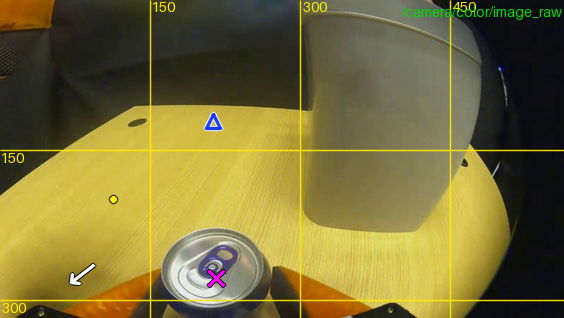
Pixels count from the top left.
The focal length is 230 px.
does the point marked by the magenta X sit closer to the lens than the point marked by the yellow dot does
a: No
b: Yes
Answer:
b
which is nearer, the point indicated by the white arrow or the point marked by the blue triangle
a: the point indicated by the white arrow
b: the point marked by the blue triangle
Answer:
a
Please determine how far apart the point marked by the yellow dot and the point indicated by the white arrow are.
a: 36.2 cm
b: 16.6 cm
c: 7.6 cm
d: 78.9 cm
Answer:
b
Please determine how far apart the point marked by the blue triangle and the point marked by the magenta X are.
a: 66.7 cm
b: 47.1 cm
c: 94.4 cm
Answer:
b
